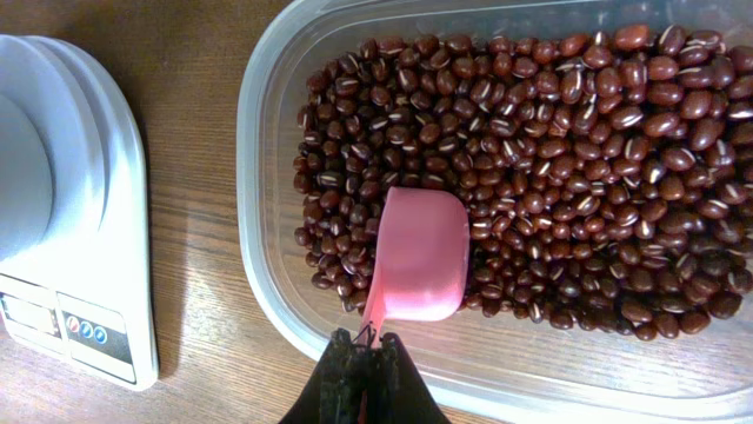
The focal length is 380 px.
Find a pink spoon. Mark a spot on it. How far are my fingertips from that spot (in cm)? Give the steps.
Where the fingertips would meet: at (372, 352), depth ≈ 9.5 cm
Pink spoon: at (421, 243), depth ≈ 11.5 cm
Ahead = object depth - fingertip depth = 11.5 - 9.5 = 2.0 cm
Right of the fingertips ≈ 1.5 cm
Down from the fingertips ≈ -2.5 cm
Distance = √(ahead² + right² + down²) = √(2.0² + 1.5² + (-2.5)²) = 3.5 cm
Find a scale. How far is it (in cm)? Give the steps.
Location: (74, 282)
Edge pixels: (79, 50), (79, 368)
Span in pixels = 368 - 50 = 318 px
Physical span ≈ 21.8 cm
Distance from the camera = focal length · physical span / span in pixels = 380 · 21.8 / 318 = 26.1 cm
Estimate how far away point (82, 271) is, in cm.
24.3
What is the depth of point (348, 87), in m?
0.125
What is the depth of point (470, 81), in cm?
11.9
